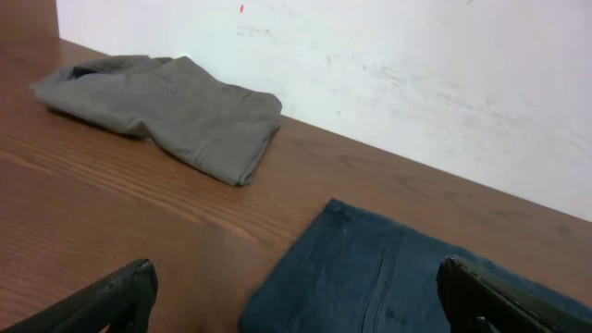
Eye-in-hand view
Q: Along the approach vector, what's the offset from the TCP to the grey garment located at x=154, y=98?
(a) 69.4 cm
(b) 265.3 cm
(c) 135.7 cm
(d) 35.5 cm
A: d
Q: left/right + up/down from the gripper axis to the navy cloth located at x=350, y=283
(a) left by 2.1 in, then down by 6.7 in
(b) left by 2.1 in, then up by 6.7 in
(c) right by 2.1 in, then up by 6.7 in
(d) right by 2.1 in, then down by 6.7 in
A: d
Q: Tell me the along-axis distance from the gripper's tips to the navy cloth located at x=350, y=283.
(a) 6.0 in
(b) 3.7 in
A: a
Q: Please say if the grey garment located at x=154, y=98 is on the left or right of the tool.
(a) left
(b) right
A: a
